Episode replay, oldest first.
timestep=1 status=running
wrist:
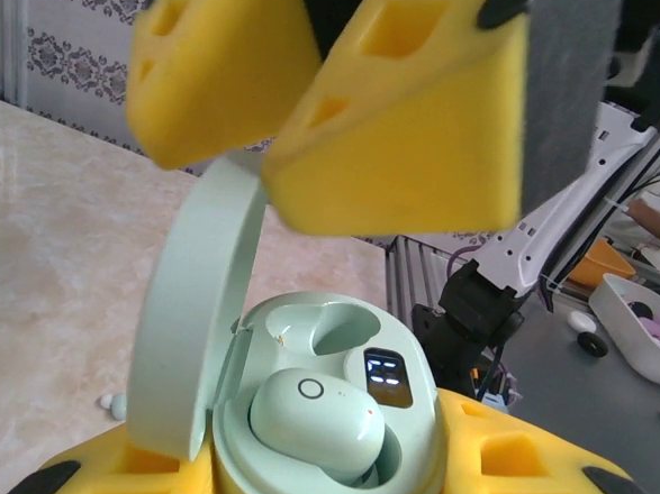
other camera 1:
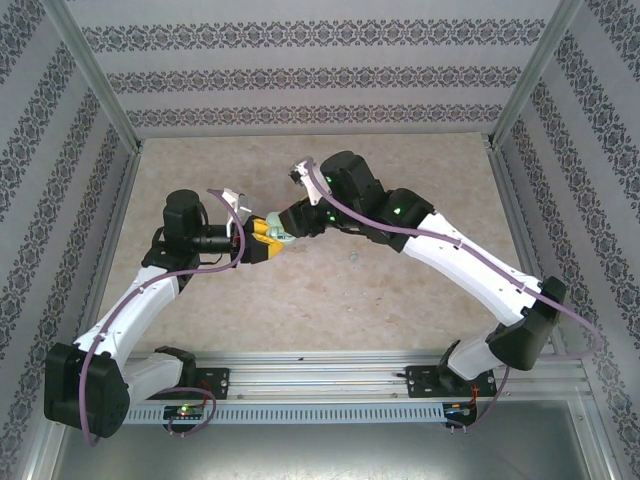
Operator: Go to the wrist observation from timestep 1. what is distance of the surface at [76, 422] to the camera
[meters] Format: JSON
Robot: {"estimate_m": 0.336}
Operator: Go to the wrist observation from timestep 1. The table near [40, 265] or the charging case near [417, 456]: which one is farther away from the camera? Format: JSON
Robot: {"estimate": "table"}
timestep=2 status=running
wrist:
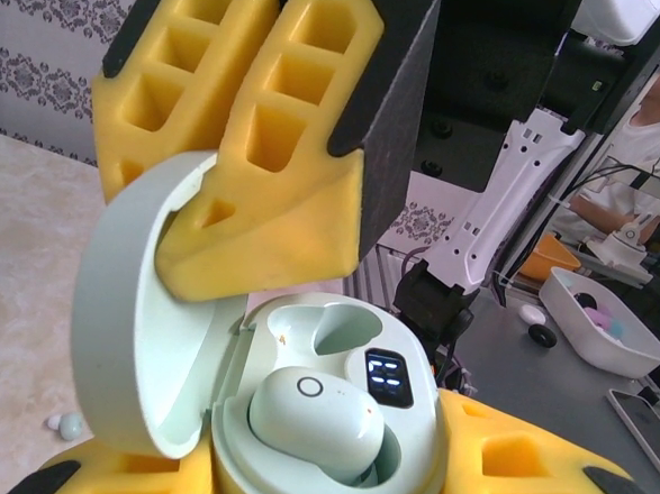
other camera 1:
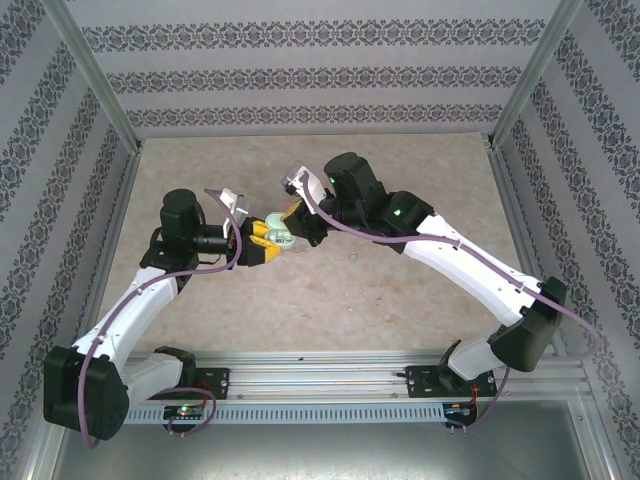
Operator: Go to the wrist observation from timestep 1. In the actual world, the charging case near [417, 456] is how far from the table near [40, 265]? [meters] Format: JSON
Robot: {"estimate_m": 0.496}
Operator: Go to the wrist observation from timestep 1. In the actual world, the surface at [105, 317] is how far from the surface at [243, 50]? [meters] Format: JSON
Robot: {"estimate_m": 0.399}
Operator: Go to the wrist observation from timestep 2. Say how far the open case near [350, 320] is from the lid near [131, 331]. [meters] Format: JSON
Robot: {"estimate_m": 0.053}
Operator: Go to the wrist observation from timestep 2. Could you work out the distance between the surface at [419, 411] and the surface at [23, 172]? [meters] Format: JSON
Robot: {"estimate_m": 0.714}
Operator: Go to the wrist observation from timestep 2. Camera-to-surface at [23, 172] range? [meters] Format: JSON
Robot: {"estimate_m": 0.615}
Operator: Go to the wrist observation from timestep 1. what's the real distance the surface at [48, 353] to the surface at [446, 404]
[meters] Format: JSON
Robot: {"estimate_m": 0.403}
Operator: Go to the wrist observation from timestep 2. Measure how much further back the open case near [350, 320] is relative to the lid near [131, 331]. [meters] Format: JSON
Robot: {"estimate_m": 0.044}
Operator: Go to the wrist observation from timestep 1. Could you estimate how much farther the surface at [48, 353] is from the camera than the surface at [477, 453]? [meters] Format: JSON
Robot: {"estimate_m": 0.310}
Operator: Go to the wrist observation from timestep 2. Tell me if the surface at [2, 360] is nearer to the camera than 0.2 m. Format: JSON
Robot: {"estimate": false}
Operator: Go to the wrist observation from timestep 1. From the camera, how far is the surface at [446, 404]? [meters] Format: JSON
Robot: {"estimate_m": 0.080}
